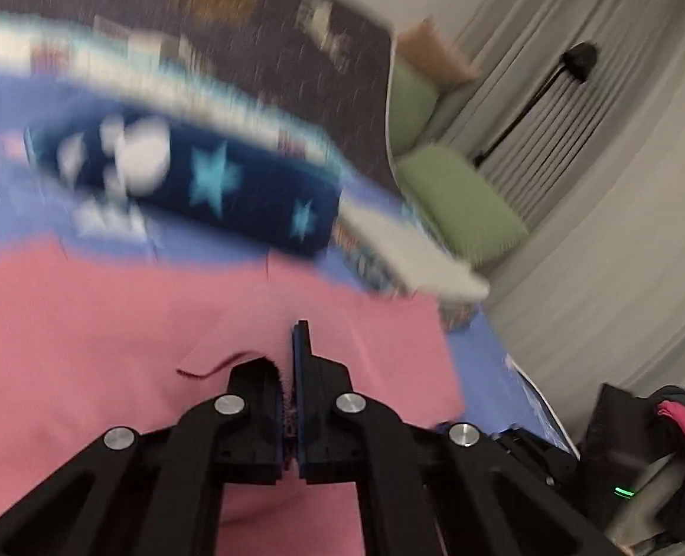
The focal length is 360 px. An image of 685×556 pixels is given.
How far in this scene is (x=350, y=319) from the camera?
0.34m

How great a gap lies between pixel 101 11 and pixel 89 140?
0.58 meters

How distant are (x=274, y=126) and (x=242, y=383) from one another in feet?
2.66

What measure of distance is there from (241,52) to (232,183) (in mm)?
711

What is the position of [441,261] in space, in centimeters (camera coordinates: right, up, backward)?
(14.9, 2.3, -53.4)

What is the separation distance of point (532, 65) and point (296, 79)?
1067 millimetres

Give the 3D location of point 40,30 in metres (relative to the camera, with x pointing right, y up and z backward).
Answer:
(-0.540, 0.447, -0.369)

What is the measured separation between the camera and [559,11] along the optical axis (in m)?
1.07

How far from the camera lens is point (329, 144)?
96.3cm

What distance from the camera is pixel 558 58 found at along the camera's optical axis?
112.7cm

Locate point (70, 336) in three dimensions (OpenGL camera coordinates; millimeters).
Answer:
(-155, -39, -166)

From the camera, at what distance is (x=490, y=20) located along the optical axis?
1.33 metres

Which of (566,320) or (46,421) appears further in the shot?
(566,320)

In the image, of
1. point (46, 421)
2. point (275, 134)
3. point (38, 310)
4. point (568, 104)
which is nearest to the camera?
point (46, 421)

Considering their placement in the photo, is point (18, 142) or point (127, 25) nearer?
point (18, 142)

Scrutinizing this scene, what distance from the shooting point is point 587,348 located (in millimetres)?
1117

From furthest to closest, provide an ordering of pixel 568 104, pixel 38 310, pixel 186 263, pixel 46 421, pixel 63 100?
pixel 568 104 > pixel 63 100 > pixel 186 263 > pixel 38 310 > pixel 46 421

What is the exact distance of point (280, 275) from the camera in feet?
1.11

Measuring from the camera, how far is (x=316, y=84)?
1.00 meters

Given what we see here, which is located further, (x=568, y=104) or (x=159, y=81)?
(x=568, y=104)

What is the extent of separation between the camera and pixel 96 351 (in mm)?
173

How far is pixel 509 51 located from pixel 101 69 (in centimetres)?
158.8

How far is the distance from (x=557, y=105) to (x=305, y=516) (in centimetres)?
154.7
